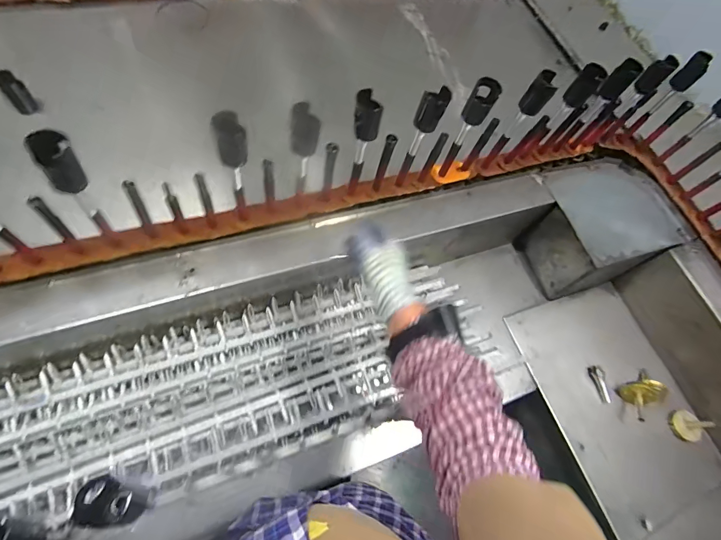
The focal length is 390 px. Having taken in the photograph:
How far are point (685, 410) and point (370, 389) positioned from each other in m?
0.72

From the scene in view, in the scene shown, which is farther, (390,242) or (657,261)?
(657,261)

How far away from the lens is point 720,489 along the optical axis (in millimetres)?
885

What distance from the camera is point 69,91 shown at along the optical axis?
0.76 metres

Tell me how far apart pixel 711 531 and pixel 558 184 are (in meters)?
0.89

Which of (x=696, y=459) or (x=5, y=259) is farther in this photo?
(x=696, y=459)

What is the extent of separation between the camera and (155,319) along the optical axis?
0.70m

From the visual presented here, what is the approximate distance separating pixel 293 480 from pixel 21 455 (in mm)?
432

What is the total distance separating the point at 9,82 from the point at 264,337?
61.4cm

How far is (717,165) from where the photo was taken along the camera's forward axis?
0.82m

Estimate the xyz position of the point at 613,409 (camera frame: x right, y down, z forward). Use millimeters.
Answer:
(568, 314, 870)

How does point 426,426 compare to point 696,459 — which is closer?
point 426,426

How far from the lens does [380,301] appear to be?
48.5cm

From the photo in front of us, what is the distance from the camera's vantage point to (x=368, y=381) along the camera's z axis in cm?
74.0

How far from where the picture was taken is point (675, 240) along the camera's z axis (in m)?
0.84

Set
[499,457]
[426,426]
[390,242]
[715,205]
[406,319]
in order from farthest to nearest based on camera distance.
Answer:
1. [715,205]
2. [390,242]
3. [406,319]
4. [426,426]
5. [499,457]

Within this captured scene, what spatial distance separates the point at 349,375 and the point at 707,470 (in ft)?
2.85

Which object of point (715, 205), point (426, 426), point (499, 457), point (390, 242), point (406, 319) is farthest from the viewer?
point (715, 205)

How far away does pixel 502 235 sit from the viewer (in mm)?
957

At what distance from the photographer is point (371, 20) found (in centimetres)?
101.3

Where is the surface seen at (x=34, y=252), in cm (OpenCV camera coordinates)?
(-48.6, -2.6, 57.8)

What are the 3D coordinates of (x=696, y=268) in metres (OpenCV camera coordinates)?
(0.772, -0.004, 0.890)

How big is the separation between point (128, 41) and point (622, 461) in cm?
138.5
